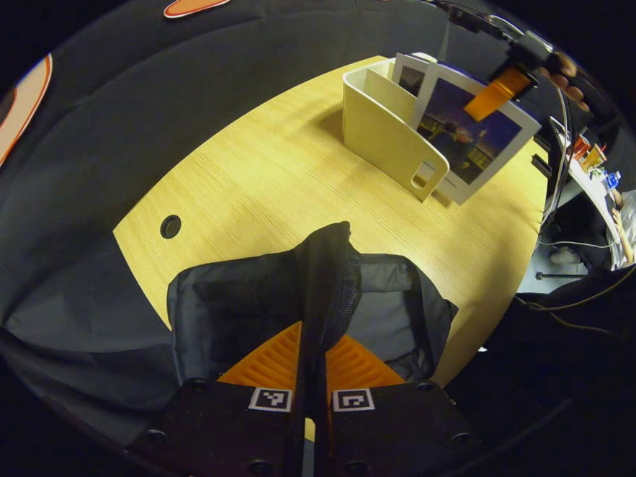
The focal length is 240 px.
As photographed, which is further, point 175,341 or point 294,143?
point 294,143

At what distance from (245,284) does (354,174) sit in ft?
1.03

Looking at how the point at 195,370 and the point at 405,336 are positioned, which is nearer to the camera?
the point at 195,370

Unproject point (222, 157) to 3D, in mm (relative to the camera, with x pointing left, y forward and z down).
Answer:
(220, 472, -215)

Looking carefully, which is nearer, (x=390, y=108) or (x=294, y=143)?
(x=390, y=108)

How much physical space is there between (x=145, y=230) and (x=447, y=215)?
2.164 feet

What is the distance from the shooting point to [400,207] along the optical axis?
0.42m

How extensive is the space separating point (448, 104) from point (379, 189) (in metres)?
0.24

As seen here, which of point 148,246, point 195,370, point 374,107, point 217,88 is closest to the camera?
point 195,370

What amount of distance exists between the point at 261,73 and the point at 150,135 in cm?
29.5

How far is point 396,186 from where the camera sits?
1.426 ft

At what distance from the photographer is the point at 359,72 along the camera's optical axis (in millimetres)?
306

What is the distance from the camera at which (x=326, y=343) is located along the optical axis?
0.11 metres

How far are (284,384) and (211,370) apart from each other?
0.28 metres

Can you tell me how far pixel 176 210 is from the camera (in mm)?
434

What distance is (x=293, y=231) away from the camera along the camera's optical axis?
409mm

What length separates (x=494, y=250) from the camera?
0.39 meters

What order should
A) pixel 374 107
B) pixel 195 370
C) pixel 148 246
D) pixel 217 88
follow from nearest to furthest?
pixel 195 370
pixel 374 107
pixel 217 88
pixel 148 246

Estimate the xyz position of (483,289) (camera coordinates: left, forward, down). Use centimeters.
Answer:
(-33.3, 36.3, 11.4)

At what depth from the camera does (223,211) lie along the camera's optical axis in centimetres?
42.8

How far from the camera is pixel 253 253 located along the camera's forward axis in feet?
1.30

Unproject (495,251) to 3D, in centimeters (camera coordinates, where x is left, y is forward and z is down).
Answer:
(-38.3, 38.6, 3.2)

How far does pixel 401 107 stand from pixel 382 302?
0.39 metres
